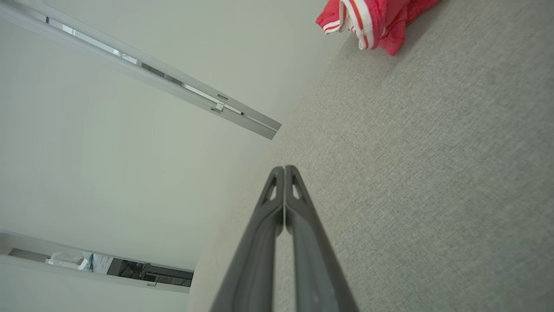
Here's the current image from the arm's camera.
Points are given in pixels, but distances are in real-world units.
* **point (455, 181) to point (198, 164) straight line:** 84 cm
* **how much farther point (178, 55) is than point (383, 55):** 40 cm
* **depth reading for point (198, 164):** 85 cm
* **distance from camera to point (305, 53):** 68 cm
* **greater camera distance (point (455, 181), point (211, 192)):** point (211, 192)
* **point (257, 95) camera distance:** 73 cm
